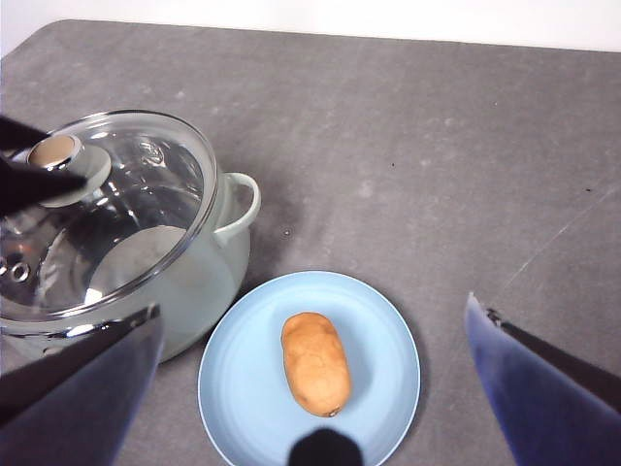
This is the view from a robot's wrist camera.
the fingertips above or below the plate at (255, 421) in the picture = above
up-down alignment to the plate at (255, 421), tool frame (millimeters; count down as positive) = 232
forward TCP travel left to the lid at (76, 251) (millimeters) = 327
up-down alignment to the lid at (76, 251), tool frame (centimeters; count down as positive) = 12.3
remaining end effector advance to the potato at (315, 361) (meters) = 0.189
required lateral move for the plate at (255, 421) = left
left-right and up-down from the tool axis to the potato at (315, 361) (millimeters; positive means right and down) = (-1, 163)
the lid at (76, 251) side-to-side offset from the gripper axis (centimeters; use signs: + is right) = -26.5
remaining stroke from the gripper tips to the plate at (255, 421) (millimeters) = 193
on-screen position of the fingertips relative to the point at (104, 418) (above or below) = above
